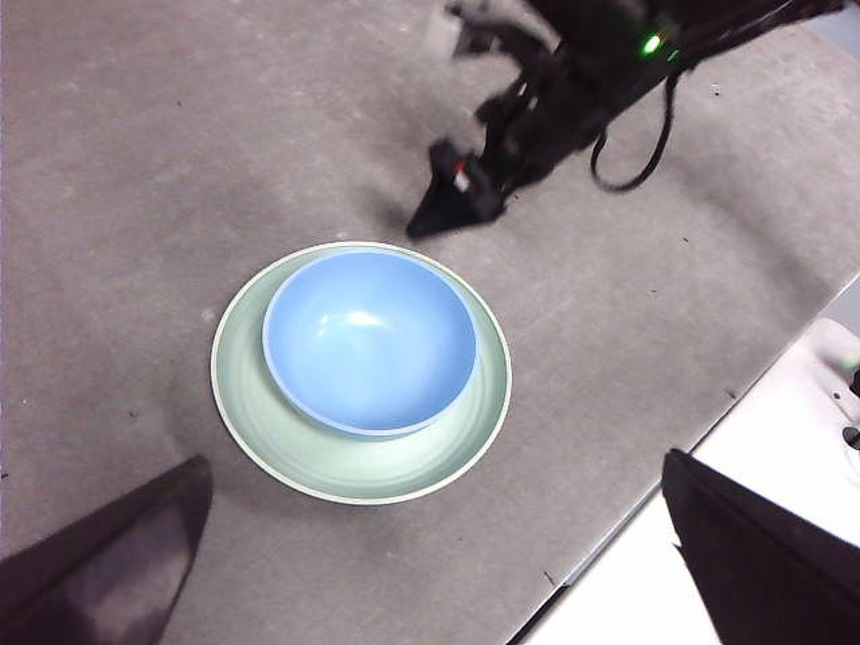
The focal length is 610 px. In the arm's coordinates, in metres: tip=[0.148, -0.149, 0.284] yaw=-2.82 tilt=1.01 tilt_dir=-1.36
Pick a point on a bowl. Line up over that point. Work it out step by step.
Bowl: pixel (370, 343)
Spot straight below the gripper: below the picture
Offset right in the picture ≈ -0.010 m
Offset up in the picture ≈ 0.200 m
Picture right, in the arm's axes = (cos(yaw), sin(yaw)) = (cos(-2.82), sin(-2.82)) = (-0.949, -0.316)
Picture up, in the arm's axes = (-sin(yaw), cos(yaw)) = (0.316, -0.949)
Move = offset right · picture right + offset up · picture up = -0.010 · (-0.949, -0.316) + 0.200 · (0.316, -0.949) = (0.073, -0.187) m
Goal = tip + move = (0.148, -0.149) + (0.073, -0.187) = (0.221, -0.336) m
Length of the move = √(0.073² + (-0.187)²) = 0.201 m
Lined up to begin with (within 0.02 m)? 0.201 ≥ 0.02, so no
